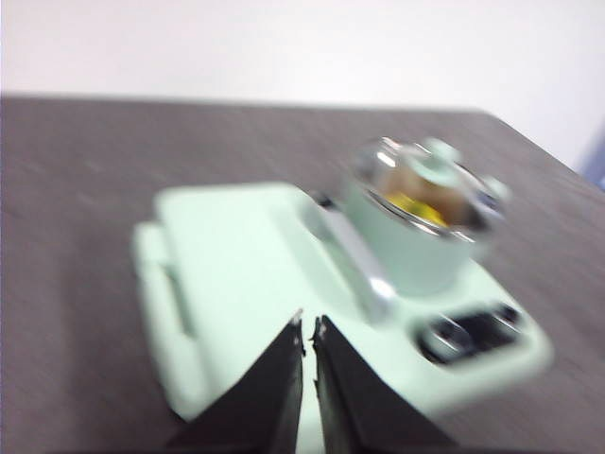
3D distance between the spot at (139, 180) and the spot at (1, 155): 6.5 inches.
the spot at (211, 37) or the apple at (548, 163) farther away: No apple in view.
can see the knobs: Y.
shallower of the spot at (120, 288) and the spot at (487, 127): The spot at (120, 288).
